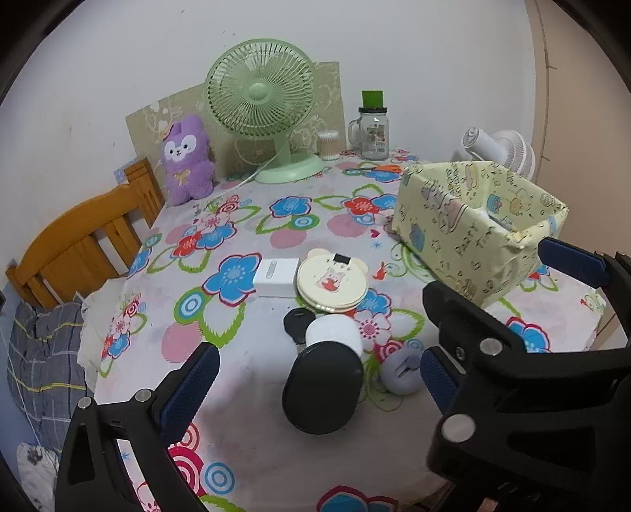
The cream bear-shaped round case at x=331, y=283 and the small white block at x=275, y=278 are 5.9 cm apart.
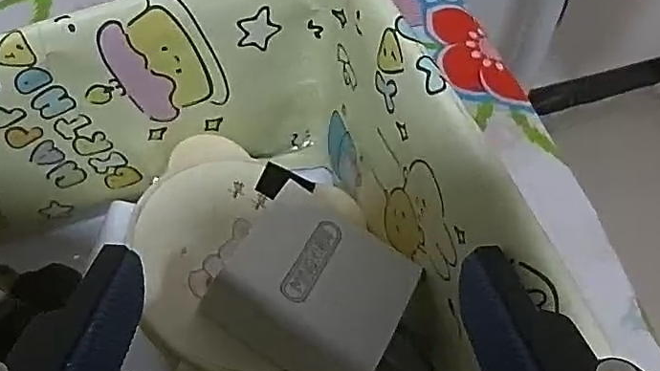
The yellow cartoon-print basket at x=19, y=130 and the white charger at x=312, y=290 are 10.2 cm apart.
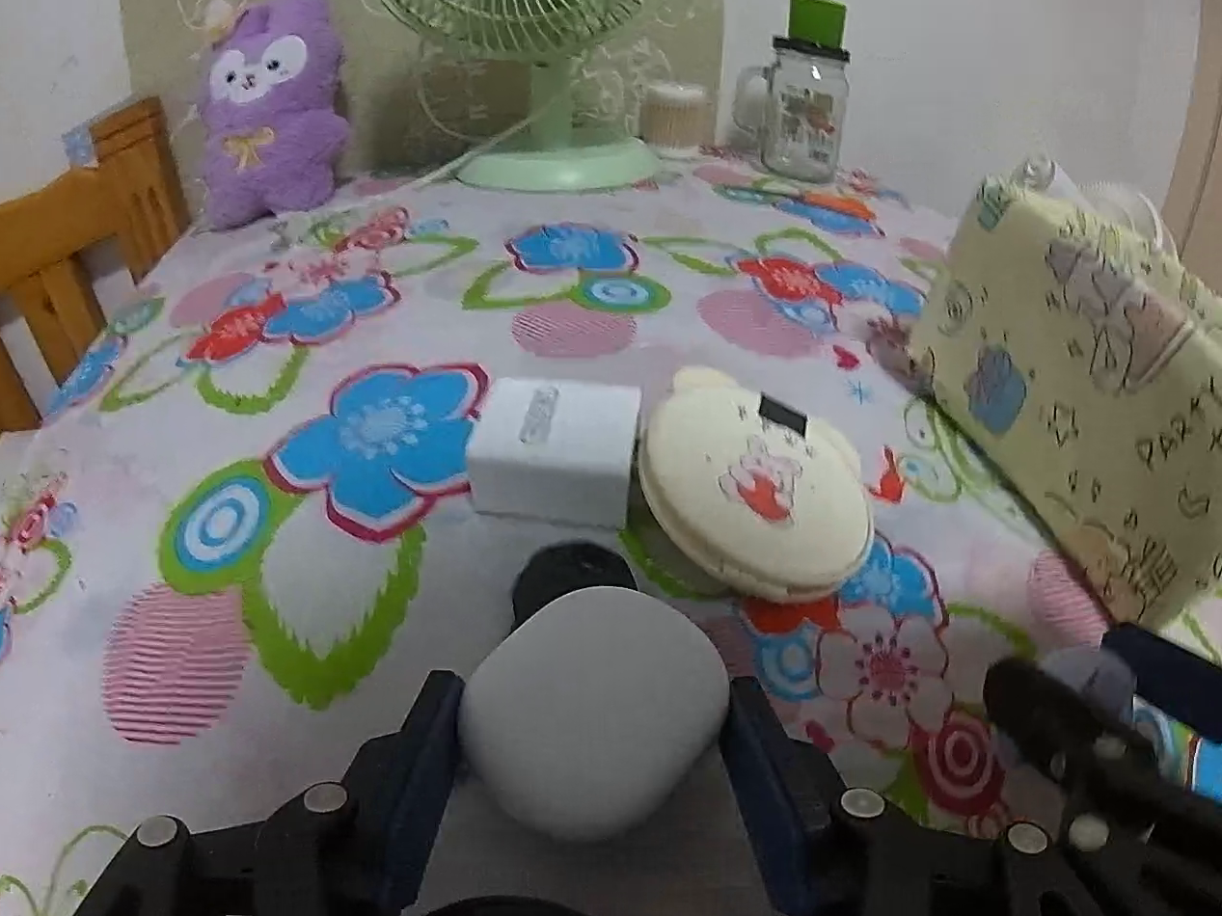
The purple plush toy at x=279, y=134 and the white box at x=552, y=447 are 41.6 cm apart.
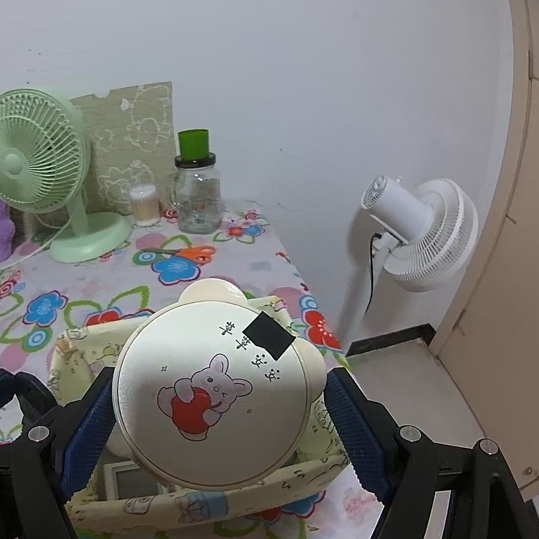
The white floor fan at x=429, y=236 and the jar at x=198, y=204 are 48.8 cm apart.
